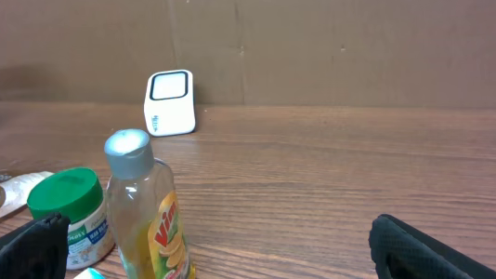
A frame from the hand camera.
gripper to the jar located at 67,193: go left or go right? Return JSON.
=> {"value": "left"}
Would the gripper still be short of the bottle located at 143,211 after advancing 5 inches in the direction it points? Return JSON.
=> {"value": false}
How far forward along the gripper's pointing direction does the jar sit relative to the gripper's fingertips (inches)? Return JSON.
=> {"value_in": 6}
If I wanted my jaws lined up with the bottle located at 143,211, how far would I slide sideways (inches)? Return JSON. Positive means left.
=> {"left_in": 2}
